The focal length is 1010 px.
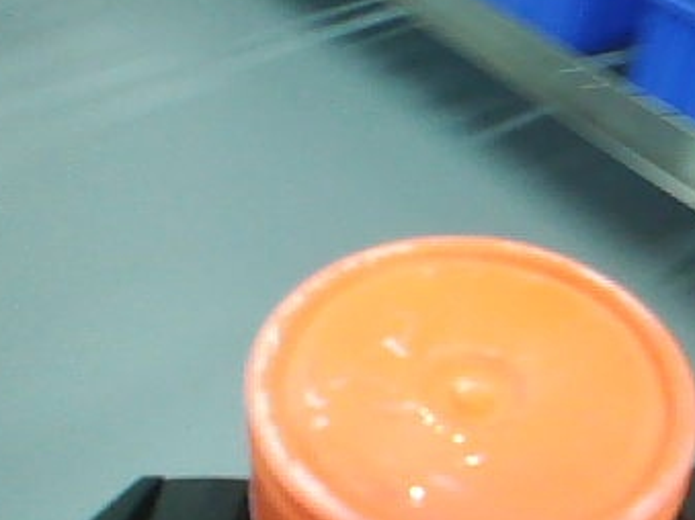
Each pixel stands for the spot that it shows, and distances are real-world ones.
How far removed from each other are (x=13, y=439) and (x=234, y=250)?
0.461 metres

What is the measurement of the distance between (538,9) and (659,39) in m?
0.227

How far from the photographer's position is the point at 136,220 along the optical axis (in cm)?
177.0

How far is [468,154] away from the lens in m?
1.891

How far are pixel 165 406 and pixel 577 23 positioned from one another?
844 mm

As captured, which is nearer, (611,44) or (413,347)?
(413,347)

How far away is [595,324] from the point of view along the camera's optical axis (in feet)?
0.371

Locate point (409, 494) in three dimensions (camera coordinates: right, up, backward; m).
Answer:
(0.006, -0.022, -0.095)

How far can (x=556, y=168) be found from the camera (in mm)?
1865

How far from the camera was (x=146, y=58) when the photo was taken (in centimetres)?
214.8

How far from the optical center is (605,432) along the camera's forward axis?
0.101 m

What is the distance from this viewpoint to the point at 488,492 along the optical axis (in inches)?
3.75

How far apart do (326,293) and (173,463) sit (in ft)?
4.335

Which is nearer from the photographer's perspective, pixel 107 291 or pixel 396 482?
pixel 396 482

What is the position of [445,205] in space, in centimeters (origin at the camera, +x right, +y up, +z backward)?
(17.4, 9.7, -179.1)

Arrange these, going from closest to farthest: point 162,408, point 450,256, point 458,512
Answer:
1. point 458,512
2. point 450,256
3. point 162,408

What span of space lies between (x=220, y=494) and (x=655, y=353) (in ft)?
0.168

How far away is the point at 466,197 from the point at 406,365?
171.1cm

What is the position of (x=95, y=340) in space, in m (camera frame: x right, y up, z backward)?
(-0.377, -0.122, -1.569)

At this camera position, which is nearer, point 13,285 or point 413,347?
point 413,347

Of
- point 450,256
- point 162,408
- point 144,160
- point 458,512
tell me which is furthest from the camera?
point 144,160

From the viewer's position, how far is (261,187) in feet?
5.994

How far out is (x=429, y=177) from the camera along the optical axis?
1846mm
